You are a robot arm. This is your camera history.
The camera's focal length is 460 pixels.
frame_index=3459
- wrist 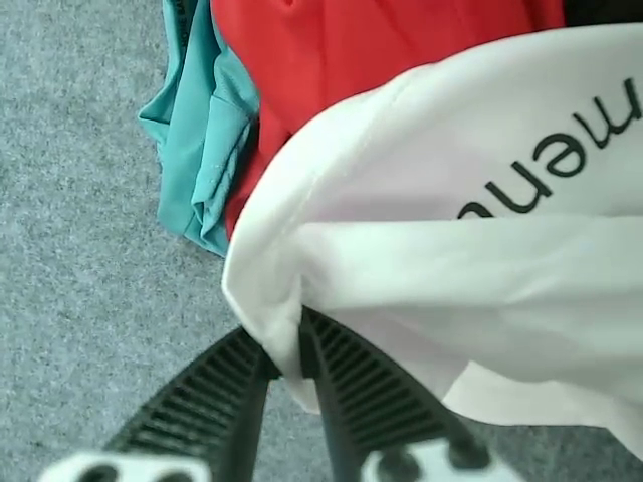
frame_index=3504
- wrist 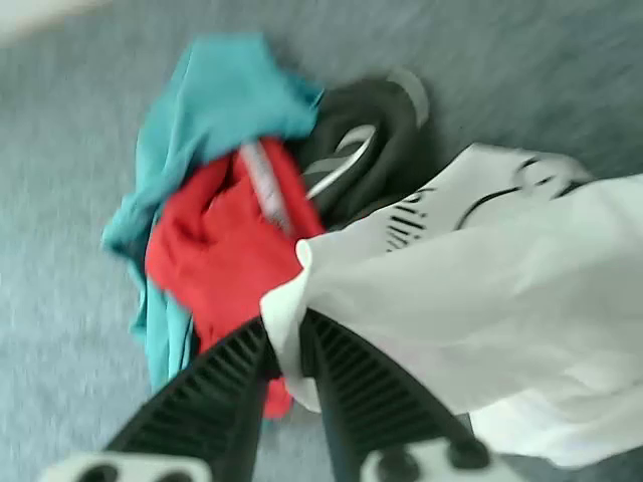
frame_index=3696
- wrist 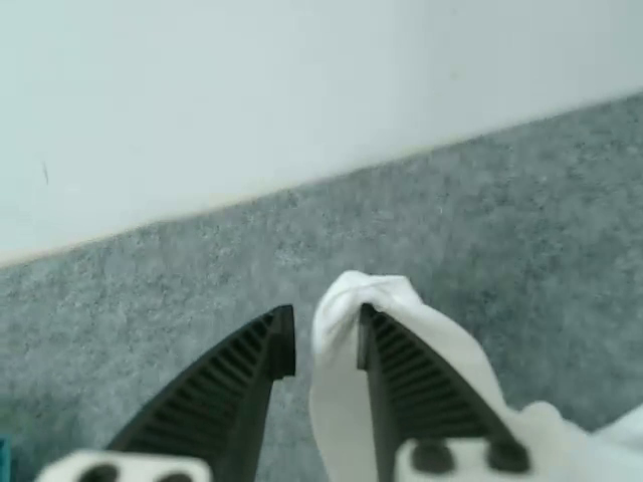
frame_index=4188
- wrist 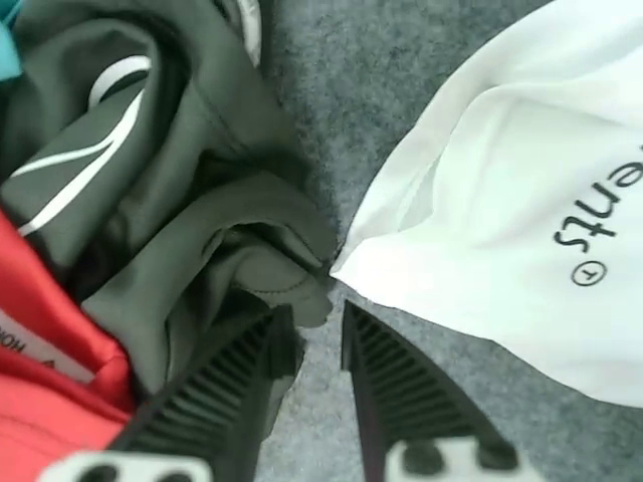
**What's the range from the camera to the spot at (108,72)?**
135 mm

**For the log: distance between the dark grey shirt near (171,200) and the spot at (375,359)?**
73 mm

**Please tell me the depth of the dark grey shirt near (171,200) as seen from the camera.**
133 mm

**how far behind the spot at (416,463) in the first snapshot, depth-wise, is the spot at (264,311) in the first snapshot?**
47 mm

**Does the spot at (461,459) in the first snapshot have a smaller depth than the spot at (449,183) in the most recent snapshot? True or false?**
true

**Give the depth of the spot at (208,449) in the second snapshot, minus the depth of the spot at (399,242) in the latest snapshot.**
-84 mm

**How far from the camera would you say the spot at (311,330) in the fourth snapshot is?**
181 mm

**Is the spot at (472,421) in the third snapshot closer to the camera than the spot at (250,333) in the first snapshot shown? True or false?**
true

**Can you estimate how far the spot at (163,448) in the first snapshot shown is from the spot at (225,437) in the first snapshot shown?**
11 mm

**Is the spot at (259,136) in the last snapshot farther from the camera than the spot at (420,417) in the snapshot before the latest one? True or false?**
true

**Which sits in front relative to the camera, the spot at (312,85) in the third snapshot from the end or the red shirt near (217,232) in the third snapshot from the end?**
the red shirt near (217,232) in the third snapshot from the end

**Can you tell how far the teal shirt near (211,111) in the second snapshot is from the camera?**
293 mm

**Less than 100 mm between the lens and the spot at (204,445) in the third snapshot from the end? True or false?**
true

